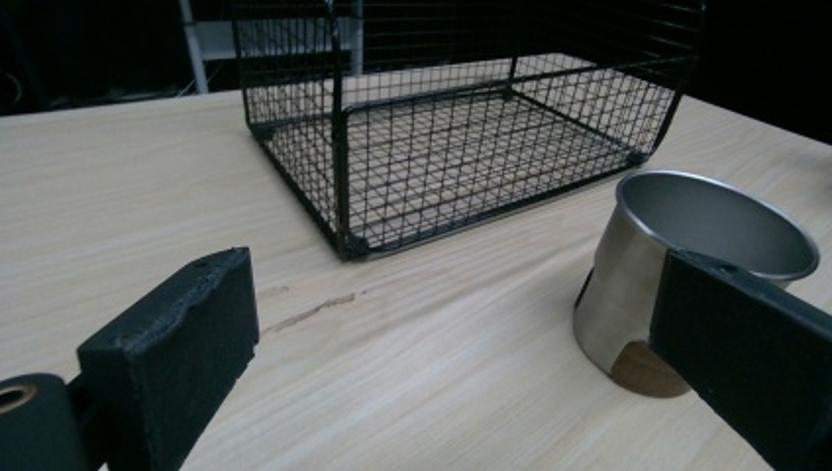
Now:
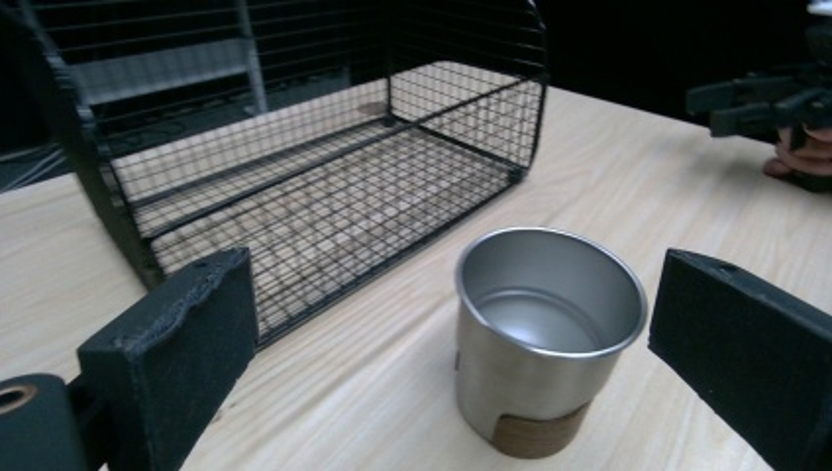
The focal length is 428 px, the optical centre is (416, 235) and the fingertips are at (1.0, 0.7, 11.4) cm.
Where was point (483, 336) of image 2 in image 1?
[643, 249]
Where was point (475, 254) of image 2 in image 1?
[632, 186]
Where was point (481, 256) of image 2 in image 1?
[638, 189]
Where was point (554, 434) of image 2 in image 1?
[682, 371]
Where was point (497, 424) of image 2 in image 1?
[623, 351]
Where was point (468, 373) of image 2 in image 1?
[603, 297]
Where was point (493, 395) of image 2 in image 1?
[629, 317]
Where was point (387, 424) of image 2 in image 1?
[506, 337]
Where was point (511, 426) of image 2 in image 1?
[639, 353]
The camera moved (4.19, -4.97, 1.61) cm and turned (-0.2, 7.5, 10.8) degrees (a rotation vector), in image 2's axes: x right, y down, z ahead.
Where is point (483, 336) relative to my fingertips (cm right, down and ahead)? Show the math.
In image 1: (643, 249)
Lens distortion: small
Corrected for the turn = (643, 249) rotated by (0.2, -7.5, -10.8) degrees = (574, 211)
Disparity in y = 211 - 336 = -125 px
Pixels from centre = 211 - 235 = -24 px
Depth = (focal length * move down - pixels from centre * move ahead) / disparity = (428 * (-4.97) - (-24) * 1.61) / (-125) = (-2127.16 - (-38.64)) / (-125) = -2088.52 / (-125) = 16.7 cm
Right of the camera = (x - centre x) * depth / focal length = (483 - 416) * 16.7 / 428 = 2.6 cm
Down from the camera = (y - centre y) * depth / focal length = (336 - 235) * 16.7 / 428 = 3.9 cm
From the fingertips = (right, down, depth) - fingertips = (2.6, 3.9, 16.7) - (1.0, 0.7, 11.4) = (1.6, 3.2, 5.3) cm
Between the fingers? no
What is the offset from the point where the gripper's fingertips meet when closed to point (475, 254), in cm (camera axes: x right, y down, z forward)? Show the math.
In image 1: (632, 186)
Lens distortion: small
Corrected for the turn = (632, 186) rotated by (0.2, -7.5, -10.8) degrees = (554, 155)
Disparity in y = 155 - 254 = -99 px
Pixels from centre = 155 - 235 = -80 px
Depth = (focal length * move down - pixels from centre * move ahead) / disparity = (428 * (-4.97) - (-80) * 1.61) / (-99) = (-2127.16 - (-128.8)) / (-99) = -1998.36 / (-99) = 20.2 cm
Right of the camera = (x - centre x) * depth / focal length = (475 - 416) * 20.2 / 428 = 2.8 cm
Down from the camera = (y - centre y) * depth / focal length = (254 - 235) * 20.2 / 428 = 0.9 cm
From the fingertips = (right, down, depth) - fingertips = (2.8, 0.9, 20.2) - (1.0, 0.7, 11.4) = (1.8, 0.2, 8.8) cm
Between the fingers? no
